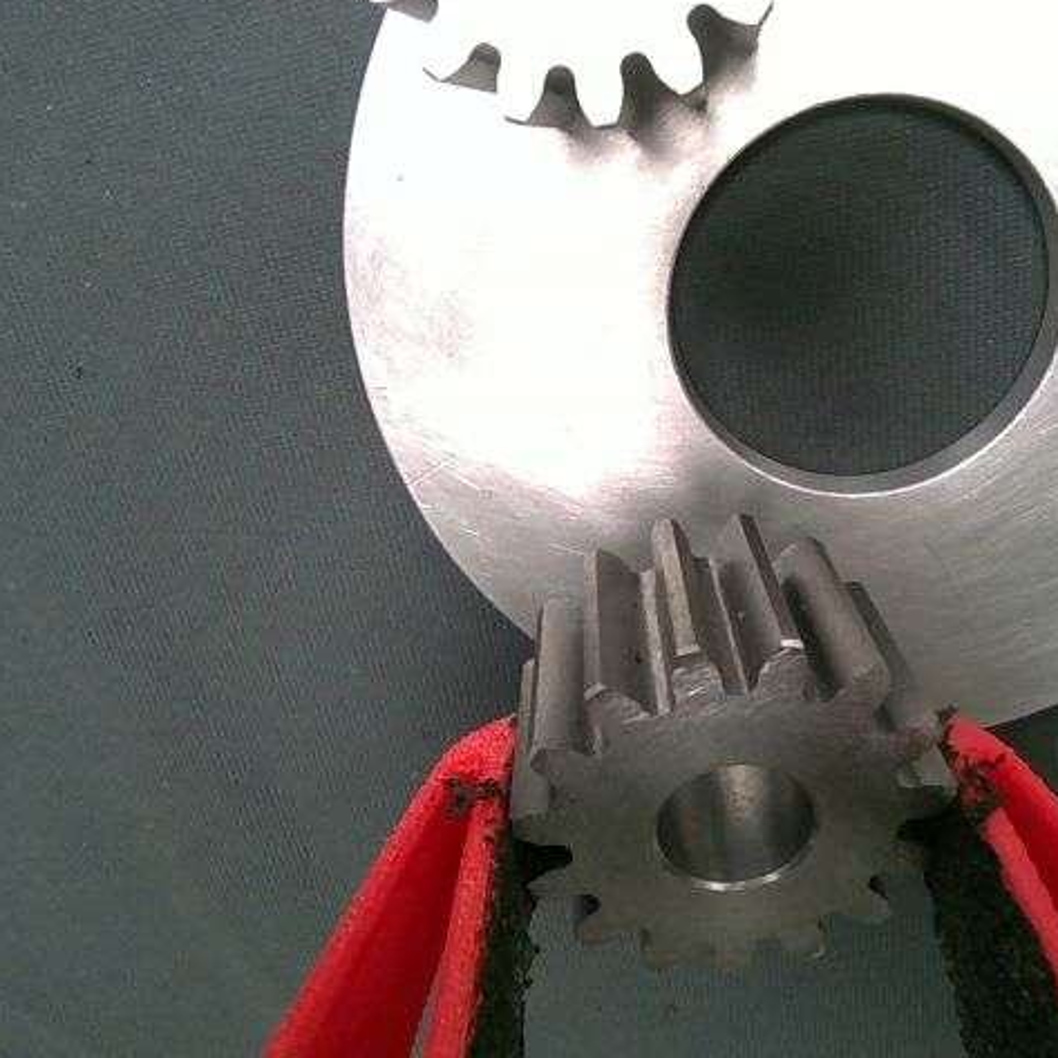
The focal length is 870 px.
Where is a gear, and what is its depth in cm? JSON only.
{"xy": [730, 757], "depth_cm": 7.7}
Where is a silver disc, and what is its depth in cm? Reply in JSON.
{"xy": [1036, 555], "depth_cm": 12.2}
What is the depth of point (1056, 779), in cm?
14.5
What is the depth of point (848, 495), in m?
0.121
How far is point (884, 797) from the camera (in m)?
0.080
